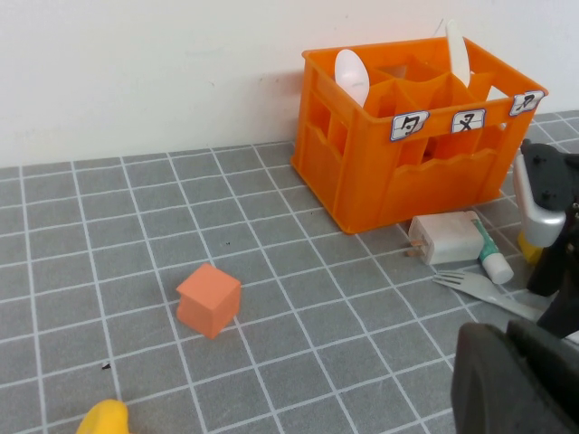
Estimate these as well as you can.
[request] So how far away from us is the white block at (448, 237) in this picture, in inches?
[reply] roughly 20.0 inches
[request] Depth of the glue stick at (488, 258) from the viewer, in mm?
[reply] roughly 510 millimeters
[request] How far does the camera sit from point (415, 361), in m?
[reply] roughly 0.432 meters
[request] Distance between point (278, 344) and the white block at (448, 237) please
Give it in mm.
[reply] roughly 193 millimeters
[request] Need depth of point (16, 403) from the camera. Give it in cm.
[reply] roughly 37.2 centimeters
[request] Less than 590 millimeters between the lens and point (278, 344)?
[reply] yes
